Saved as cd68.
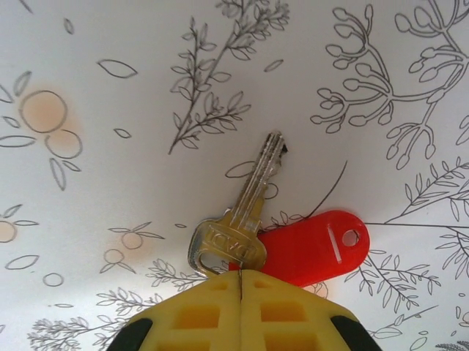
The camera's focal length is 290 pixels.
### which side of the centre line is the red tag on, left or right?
Right

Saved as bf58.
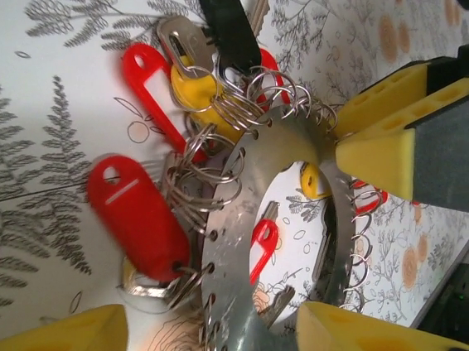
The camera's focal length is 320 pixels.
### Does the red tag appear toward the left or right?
Left

